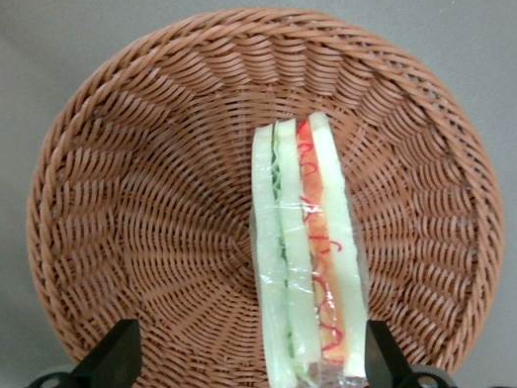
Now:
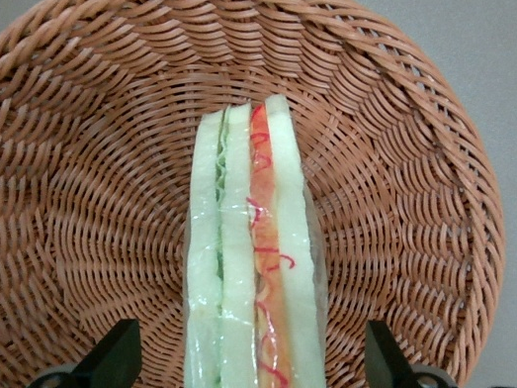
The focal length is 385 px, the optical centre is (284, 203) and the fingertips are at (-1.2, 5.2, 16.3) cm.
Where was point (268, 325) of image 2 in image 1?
[326, 293]
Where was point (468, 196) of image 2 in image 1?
[473, 193]
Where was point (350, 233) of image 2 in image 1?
[375, 224]
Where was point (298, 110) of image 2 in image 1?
[331, 122]
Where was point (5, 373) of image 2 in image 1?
[90, 343]
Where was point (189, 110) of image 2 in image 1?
[241, 123]
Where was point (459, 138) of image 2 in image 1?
[466, 147]
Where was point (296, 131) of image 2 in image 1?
[334, 141]
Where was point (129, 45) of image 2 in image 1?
[196, 72]
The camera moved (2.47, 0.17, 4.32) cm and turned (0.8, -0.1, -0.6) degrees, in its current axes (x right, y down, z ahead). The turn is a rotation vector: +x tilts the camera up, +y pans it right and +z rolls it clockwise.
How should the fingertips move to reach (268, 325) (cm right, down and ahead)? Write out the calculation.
In image 1: (326, 293)
Lens distortion: small
With the camera's turn undone = (326, 293) rotated by (-0.8, 0.1, 0.6) degrees = (326, 299)
Parallax in x = 326 - 268 = 58 px
Pixels from centre = 326 - 284 = 42 px
Depth = (focal length × move right - pixels from centre × move ahead) / parallax = (385 × 2.47 - 42 × 4.32) / 58 = (950.95 - 181.44) / 58 = 769.51 / 58 = 13.3 cm
Right of the camera = (x - centre x) × depth / focal length = (268 - 284) × 13.3 / 385 = -0.6 cm
Down from the camera = (y - centre y) × depth / focal length = (325 - 203) × 13.3 / 385 = 4.2 cm
Offset = (right, down, depth) - fingertips = (-0.6, 4.2, 13.3) - (-1.2, 5.2, 16.3) = (0.6, -1.0, -3.0) cm
Would closing now pinch that exact spot? maybe
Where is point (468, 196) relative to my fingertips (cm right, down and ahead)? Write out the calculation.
In image 1: (473, 193)
Lens distortion: small
With the camera's turn undone = (473, 193) rotated by (-0.8, 0.1, 0.6) degrees = (474, 200)
Parallax in x = 474 - 468 = 6 px, too small to triangulate
Depth ≈ 17.9 cm
Right of the camera = (x - centre x) × depth / focal length = (468 - 284) × 17.9 / 385 = 8.6 cm
Down from the camera = (y - centre y) × depth / focal length = (196 - 203) × 17.9 / 385 = -0.3 cm
Offset = (right, down, depth) - fingertips = (8.6, -0.3, 17.9) - (-1.2, 5.2, 16.3) = (9.8, -5.5, 1.6) cm
Would closing now pinch that exact spot? no
